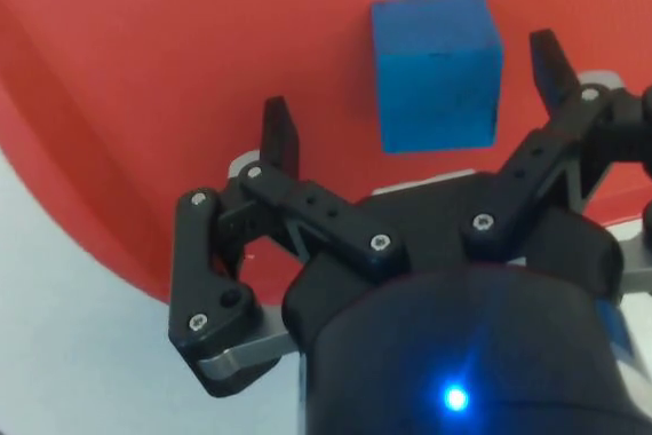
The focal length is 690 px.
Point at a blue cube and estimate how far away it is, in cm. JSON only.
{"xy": [438, 48], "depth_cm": 25.6}
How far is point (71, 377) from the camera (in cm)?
49.2
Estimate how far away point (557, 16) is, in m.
0.312
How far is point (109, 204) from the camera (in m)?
0.360
